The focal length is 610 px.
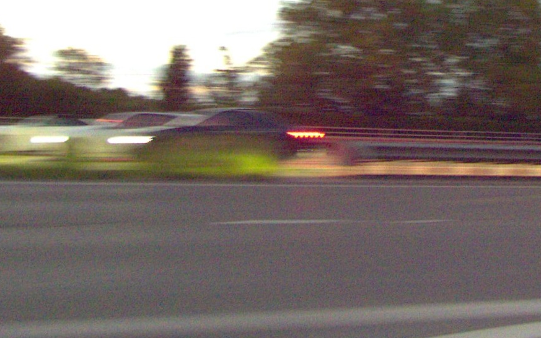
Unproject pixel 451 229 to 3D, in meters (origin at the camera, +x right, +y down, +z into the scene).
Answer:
(2.25, 0.73, 7.42)

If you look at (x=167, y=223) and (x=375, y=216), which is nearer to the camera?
(x=167, y=223)

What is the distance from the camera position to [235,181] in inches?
460

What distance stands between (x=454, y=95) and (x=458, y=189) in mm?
38536

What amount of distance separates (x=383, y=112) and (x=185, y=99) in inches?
546

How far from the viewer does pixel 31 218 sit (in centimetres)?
775

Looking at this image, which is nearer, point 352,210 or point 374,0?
point 352,210

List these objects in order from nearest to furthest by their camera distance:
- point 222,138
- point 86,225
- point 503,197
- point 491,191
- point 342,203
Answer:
point 86,225 → point 342,203 → point 503,197 → point 491,191 → point 222,138

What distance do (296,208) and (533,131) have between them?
3235 cm

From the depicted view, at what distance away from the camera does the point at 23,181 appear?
1095cm

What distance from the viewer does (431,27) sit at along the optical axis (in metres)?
40.4

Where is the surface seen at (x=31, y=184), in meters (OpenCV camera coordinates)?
(-3.89, 0.23, 10.68)

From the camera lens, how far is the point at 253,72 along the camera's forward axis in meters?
35.2

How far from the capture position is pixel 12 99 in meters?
39.1

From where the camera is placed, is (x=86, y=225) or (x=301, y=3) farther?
(x=301, y=3)

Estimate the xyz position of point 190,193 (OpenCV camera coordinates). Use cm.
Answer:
(-125, 37, 1011)

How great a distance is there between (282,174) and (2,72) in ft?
99.2

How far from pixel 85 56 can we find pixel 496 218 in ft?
124

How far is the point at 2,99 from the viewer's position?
1532 inches

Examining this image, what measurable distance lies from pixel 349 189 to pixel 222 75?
101 ft

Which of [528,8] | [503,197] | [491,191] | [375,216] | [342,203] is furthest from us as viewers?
[528,8]

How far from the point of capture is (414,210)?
882 centimetres

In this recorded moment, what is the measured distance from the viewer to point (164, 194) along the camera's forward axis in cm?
979
